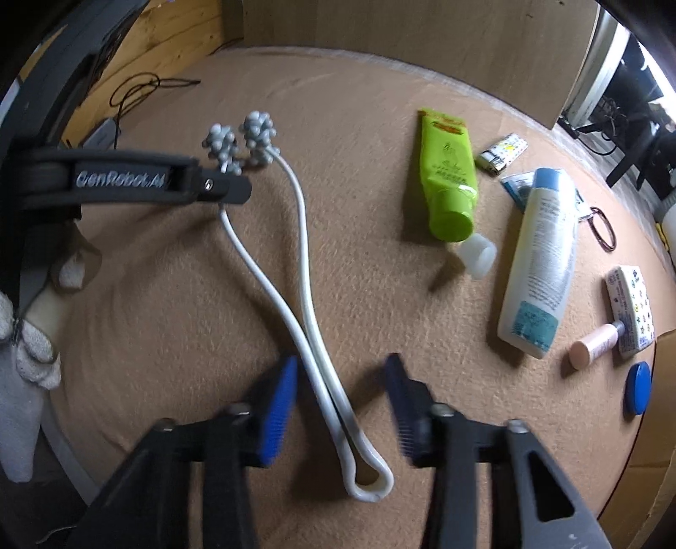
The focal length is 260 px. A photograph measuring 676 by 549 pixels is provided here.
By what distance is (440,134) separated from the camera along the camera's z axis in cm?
17.1

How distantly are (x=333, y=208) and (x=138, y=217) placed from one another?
0.169 metres

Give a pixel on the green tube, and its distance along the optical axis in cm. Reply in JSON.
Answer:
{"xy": [448, 168], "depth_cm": 15.6}

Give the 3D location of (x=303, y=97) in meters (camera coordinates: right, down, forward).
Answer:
(-0.037, -0.202, 0.211)

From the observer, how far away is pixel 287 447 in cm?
11.6

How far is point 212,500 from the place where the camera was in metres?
0.040

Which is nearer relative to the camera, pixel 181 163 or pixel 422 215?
pixel 181 163

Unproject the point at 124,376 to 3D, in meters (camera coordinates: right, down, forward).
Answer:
(-0.144, 0.055, 0.126)

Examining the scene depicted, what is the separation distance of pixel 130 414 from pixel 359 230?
19.3 centimetres

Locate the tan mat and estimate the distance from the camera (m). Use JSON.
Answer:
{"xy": [380, 295], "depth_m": 0.141}

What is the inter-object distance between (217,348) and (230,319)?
0.059ft

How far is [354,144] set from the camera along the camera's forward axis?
0.596 feet

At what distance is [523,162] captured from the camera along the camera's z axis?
18.0 centimetres

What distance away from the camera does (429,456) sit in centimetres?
6.3

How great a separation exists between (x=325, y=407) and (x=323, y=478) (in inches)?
1.65

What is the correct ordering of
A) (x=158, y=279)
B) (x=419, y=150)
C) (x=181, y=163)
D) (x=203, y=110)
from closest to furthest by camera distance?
(x=181, y=163), (x=158, y=279), (x=419, y=150), (x=203, y=110)

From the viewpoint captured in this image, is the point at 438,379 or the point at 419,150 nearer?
the point at 438,379

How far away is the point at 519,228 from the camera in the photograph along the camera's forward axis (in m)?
0.155

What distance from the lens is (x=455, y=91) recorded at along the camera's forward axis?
0.222m
